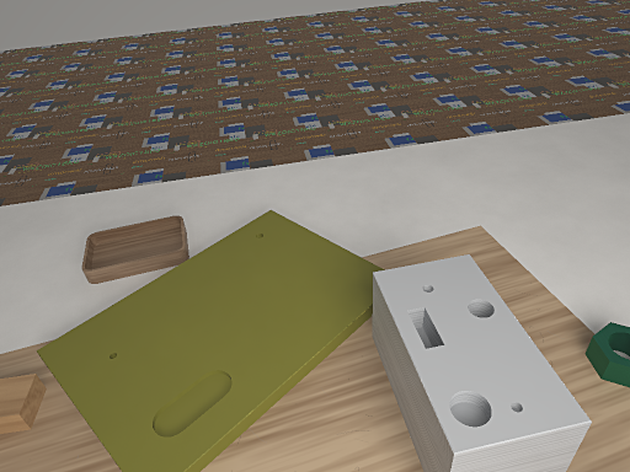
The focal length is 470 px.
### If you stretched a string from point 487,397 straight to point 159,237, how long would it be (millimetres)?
About 309 mm.

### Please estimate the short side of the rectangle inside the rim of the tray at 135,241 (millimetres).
About 51 mm.

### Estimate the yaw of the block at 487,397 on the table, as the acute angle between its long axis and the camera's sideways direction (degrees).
About 79°.

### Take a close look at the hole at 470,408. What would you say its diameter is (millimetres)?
About 18 mm.

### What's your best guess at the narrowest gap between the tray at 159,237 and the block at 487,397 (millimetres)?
About 172 mm.

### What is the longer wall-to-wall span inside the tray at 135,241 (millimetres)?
About 78 mm.

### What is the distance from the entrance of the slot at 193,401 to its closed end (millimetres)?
About 4 mm.

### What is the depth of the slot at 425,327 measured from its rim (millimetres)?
About 16 mm.

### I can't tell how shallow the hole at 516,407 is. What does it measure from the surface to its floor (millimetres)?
About 4 mm.

